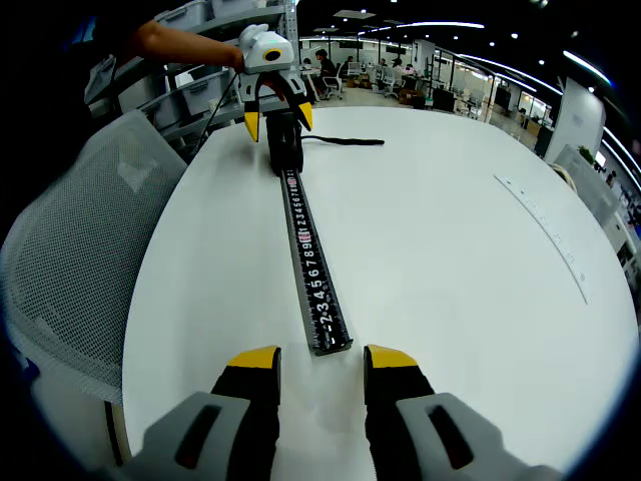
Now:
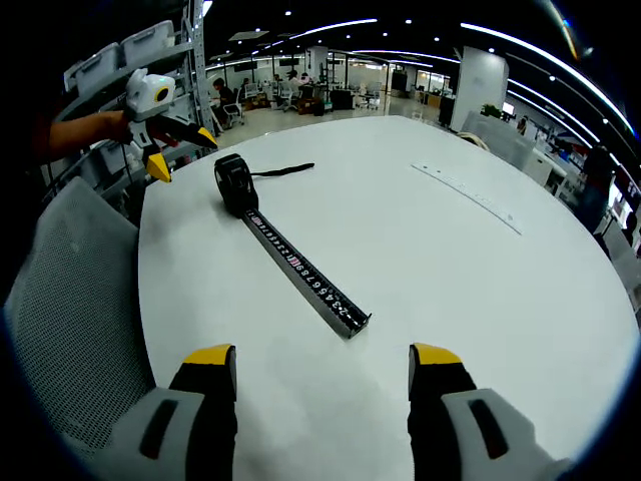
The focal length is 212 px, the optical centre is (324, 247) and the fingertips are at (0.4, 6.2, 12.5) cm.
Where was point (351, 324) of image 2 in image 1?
[324, 340]
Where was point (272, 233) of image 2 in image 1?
[300, 199]
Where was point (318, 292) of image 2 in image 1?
[311, 283]
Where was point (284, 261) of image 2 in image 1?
[294, 233]
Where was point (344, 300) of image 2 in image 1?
[333, 305]
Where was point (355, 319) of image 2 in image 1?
[335, 335]
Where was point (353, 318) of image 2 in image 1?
[333, 332]
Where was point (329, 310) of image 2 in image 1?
[309, 310]
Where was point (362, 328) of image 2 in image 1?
[336, 351]
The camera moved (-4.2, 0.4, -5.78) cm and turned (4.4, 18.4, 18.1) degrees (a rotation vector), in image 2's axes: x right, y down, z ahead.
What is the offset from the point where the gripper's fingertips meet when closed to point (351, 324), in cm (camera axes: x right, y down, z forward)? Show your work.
Same point in image 1: (324, 340)
Lens distortion: small
With the camera's turn undone = (324, 340) rotated by (-4.4, -18.4, -18.1) degrees = (288, 369)
Disparity in x = 288 - 351 = -63 px
Pixels from centre = 288 - 324 = -36 px
Depth = (focal length * move right - pixels from centre * move ahead) / disparity = (212 * (-4.2) - (-36) * (-5.78)) / (-63) = (-890.4 - 208.08) / (-63) = -1098.48 / (-63) = 17.4 cm
Right of the camera ≈ 2.3 cm
Down from the camera ≈ 6.7 cm
Offset = (right, down, depth) - fingertips = (2.3, 6.7, 17.4) - (0.4, 6.2, 12.5) = (1.9, 0.5, 4.9) cm
Is that point where the fingertips would close? no
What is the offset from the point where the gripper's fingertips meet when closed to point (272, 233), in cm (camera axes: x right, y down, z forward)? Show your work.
Same point in image 1: (300, 199)
Lens distortion: small
With the camera's turn undone = (300, 199) rotated by (-4.4, -18.4, -18.1) degrees = (215, 234)
Disparity in x = 215 - 272 = -57 px
Pixels from centre = 215 - 324 = -109 px
Depth = (focal length * move right - pixels from centre * move ahead) / disparity = (212 * (-4.2) - (-109) * (-5.78)) / (-57) = (-890.4 - 630.02) / (-57) = -1520.42 / (-57) = 26.7 cm
Right of the camera = (x - centre x) * depth / focal length = (272 - 324) * 26.7 / 212 = -6.5 cm
Down from the camera = (y - centre y) * depth / focal length = (233 - 247) * 26.7 / 212 = -1.8 cm
Offset = (right, down, depth) - fingertips = (-6.5, -1.8, 26.7) - (0.4, 6.2, 12.5) = (-6.9, -8.0, 14.2) cm
Is that point where the fingertips would close? no
